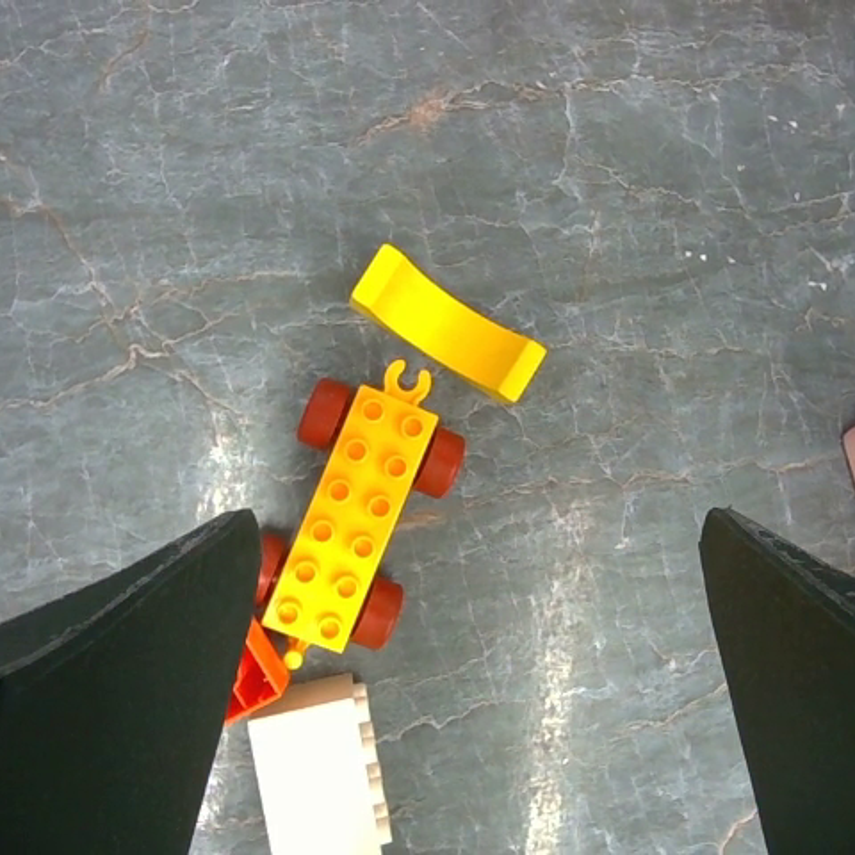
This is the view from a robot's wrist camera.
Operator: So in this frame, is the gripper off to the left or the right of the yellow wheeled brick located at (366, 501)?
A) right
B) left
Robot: A
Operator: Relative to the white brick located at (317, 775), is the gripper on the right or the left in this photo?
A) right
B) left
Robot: A
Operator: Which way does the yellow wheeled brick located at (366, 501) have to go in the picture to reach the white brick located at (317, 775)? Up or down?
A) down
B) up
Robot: A
